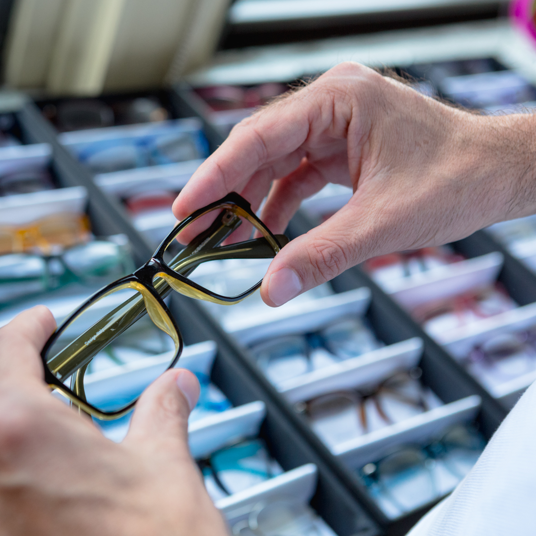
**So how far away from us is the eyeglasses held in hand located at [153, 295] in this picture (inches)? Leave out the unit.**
16.3

